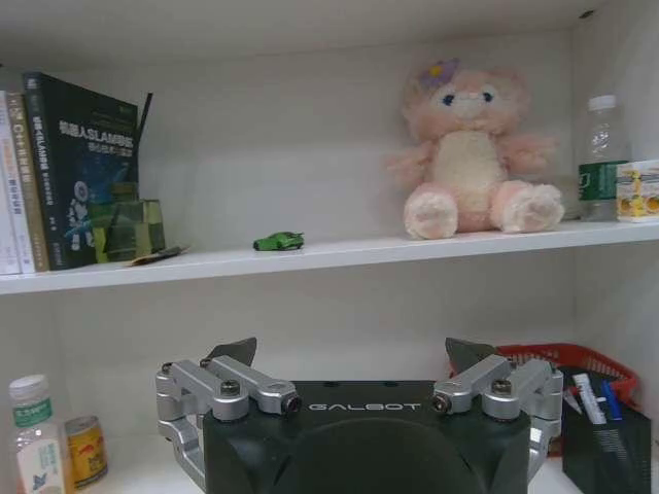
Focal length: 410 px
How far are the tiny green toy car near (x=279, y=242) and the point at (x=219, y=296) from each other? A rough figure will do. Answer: 10 inches
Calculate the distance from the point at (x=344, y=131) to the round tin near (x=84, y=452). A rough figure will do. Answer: 26 inches
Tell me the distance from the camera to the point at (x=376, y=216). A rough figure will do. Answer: 29 inches
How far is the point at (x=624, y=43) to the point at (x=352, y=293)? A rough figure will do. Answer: 22 inches
